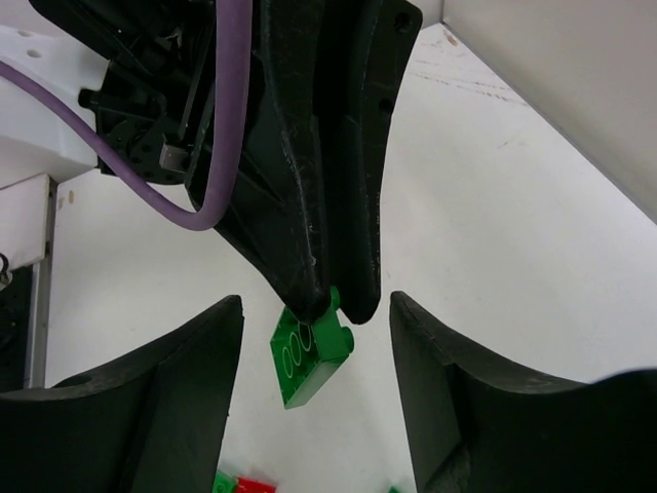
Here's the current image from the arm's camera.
Query: Depth of point (160, 111) from the viewer?
Result: 23.0 centimetres
Query: What distance separates the held brick at (308, 359) from the camera?
Result: 14.0 centimetres
Query: For my depth test, please say which of point (610, 24) and point (270, 215) is the farther object.
Result: point (610, 24)
Query: What's the distance to point (159, 396) from the camera position?
Result: 7.7 centimetres
Query: What's the depth of point (455, 175) in this frame?
Result: 50.3 centimetres
Query: What's the camera's distance to point (154, 171)?
Result: 25.3 centimetres
Query: What distance is point (425, 411) from the camera at?
Result: 9.6 centimetres
